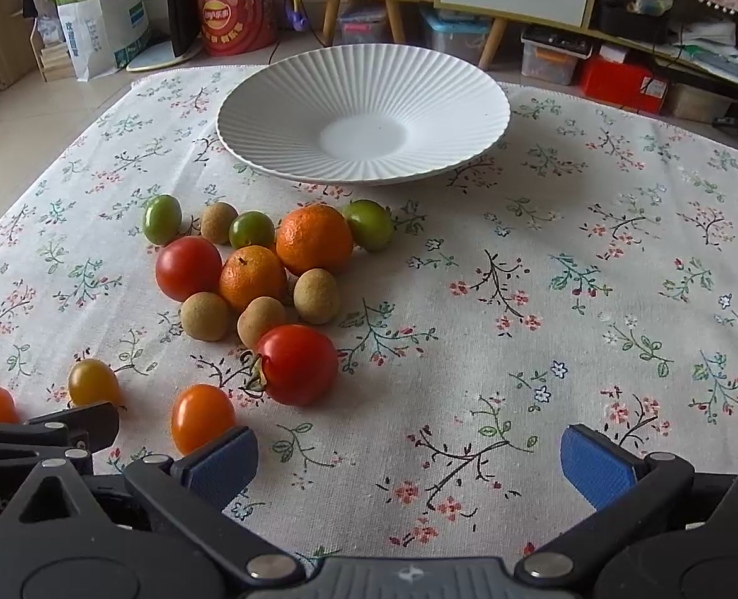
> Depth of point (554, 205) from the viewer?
I'd say 30.0 centimetres.
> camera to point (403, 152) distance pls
The camera is 31.6 centimetres from point (403, 152).
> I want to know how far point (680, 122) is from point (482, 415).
About 124.4 centimetres apart.
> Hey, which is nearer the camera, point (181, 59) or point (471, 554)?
Point (471, 554) is closest.
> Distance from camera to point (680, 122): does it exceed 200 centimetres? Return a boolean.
False
